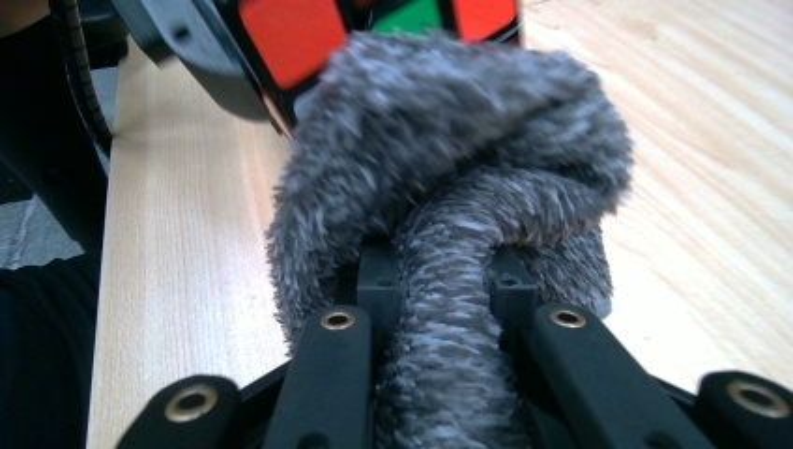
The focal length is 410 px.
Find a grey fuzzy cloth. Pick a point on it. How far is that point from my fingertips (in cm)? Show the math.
Where the fingertips would meet: pixel (427, 248), depth ≈ 11.2 cm
Grey fuzzy cloth: pixel (461, 156), depth ≈ 8.4 cm
Forward = object depth - fingertip depth = 8.4 - 11.2 = -2.8 cm
Right of the fingertips ≈ 0.5 cm
Down from the fingertips ≈ -2.1 cm
Distance = sqrt(forward^2 + right^2 + down^2) = sqrt((-2.8)^2 + 0.5^2 + (-2.1)^2) = 3.5 cm
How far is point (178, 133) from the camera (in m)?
0.27
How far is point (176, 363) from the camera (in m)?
0.18
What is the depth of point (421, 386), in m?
0.07
